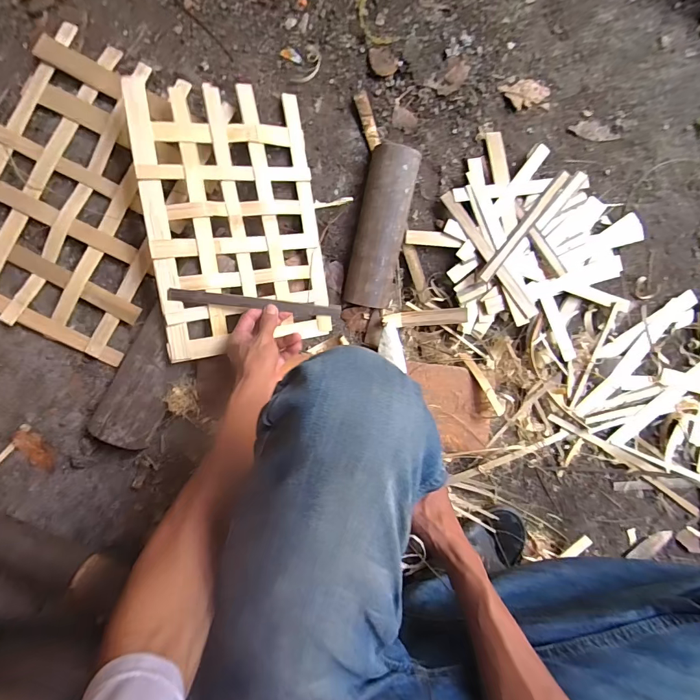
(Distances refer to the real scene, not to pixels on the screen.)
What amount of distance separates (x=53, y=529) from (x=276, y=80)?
0.709 meters

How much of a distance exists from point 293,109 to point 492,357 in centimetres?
46.6

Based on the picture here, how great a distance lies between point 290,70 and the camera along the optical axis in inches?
21.93

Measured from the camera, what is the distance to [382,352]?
1.885 feet

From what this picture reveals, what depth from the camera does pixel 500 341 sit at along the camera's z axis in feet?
1.971

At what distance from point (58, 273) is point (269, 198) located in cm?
30.7

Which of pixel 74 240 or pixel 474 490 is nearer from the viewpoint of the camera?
pixel 74 240

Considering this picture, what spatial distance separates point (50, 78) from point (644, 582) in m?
0.952

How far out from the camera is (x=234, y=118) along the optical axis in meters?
0.536

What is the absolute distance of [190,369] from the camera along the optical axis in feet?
1.809

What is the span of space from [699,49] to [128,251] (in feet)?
3.053

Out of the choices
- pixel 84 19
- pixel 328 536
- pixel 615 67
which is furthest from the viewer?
pixel 615 67

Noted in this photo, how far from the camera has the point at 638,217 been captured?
0.618m

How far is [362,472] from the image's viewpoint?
0.776 feet

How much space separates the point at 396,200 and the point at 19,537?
0.638 meters

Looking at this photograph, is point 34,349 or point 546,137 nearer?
point 34,349

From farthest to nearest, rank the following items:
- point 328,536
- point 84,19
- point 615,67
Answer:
point 615,67 > point 84,19 > point 328,536

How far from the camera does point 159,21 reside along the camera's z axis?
1.772 ft

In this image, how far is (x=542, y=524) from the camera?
0.640 m

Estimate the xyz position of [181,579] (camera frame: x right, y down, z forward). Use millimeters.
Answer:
(-133, 181, 308)

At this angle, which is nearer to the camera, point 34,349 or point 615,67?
point 34,349

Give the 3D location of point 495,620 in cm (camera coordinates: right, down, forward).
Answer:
(14.2, 26.5, 38.1)

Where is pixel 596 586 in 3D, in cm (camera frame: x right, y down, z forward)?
(27.9, 26.8, 44.1)
